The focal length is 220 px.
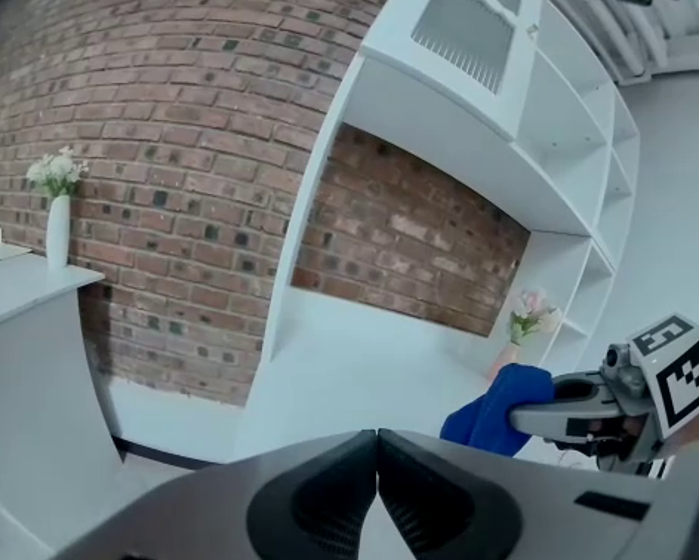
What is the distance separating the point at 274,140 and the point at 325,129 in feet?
1.129

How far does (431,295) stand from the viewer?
28.28 inches

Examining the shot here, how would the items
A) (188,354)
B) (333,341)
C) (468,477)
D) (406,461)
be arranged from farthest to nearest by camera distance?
(188,354) → (333,341) → (406,461) → (468,477)

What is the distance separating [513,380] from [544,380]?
0.032 m

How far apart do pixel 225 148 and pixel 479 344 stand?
0.988 metres

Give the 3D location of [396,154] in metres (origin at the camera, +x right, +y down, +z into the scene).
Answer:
(0.125, -0.362, 0.606)

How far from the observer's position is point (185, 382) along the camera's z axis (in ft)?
2.047

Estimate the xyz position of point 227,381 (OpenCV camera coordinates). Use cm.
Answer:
(-41.1, 32.0, 65.1)

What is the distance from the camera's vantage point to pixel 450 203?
26.12 inches

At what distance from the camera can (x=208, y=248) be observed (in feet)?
1.876

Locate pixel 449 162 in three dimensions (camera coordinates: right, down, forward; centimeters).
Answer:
(24.1, -30.3, 50.8)

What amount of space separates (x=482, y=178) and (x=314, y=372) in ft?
1.968

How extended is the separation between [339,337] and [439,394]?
27.4cm

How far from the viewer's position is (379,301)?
0.688 meters

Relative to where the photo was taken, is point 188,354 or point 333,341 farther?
point 188,354

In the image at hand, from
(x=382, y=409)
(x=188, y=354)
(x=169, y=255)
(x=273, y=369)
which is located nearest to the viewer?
(x=382, y=409)

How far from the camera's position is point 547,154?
593mm

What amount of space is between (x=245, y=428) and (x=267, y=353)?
5.52 inches

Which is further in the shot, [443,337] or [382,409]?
[443,337]

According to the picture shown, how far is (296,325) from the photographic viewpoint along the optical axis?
0.538 m

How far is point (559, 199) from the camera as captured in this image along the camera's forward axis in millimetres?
388

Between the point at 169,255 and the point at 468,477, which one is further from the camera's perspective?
the point at 169,255

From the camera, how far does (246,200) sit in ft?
1.864
